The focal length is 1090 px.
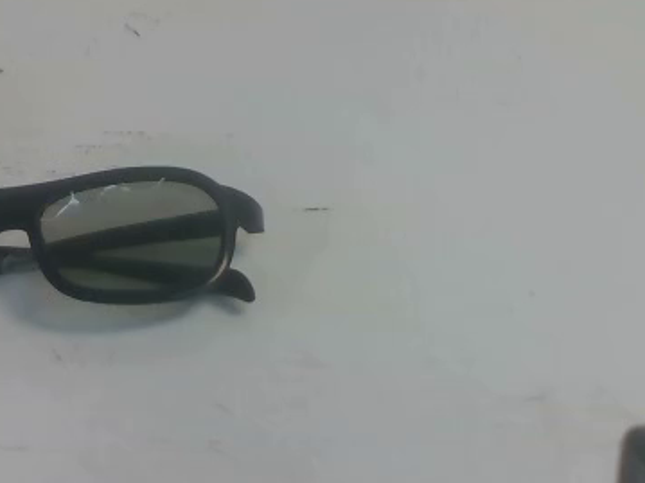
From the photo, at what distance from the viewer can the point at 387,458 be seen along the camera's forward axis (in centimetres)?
31.9

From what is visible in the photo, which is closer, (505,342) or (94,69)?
(505,342)

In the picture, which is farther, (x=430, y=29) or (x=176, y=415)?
(x=430, y=29)

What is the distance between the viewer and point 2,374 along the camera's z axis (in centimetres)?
35.1

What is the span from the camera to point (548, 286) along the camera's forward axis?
0.379 metres

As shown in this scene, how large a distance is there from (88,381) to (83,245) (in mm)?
50

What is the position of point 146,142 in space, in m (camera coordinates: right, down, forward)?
(-0.074, -0.041, 0.459)

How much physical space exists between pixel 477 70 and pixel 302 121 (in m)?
0.088

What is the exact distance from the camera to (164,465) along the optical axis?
0.318m

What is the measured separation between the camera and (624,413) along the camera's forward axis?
33.1 cm

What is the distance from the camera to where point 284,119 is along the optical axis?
18.57 inches

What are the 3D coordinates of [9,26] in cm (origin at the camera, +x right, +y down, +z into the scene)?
(-15.4, -10.6, 54.3)

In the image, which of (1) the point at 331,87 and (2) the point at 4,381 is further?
(1) the point at 331,87

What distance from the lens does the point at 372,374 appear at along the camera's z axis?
347mm

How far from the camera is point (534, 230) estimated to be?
1.331 feet

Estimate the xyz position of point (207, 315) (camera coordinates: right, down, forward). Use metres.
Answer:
(-0.039, 0.025, 0.372)

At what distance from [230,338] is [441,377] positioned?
0.234ft

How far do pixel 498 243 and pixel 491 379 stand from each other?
0.071 metres

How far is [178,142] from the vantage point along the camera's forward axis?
18.05 inches

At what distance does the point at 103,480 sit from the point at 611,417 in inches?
6.03
